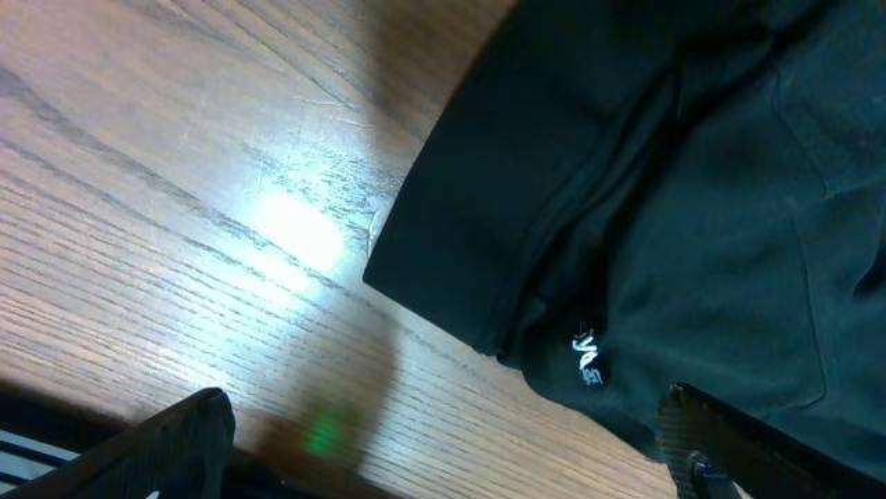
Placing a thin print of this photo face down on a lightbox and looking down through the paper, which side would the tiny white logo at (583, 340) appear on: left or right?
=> left
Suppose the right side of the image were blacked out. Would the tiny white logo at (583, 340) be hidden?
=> yes
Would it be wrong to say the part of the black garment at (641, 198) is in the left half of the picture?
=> yes
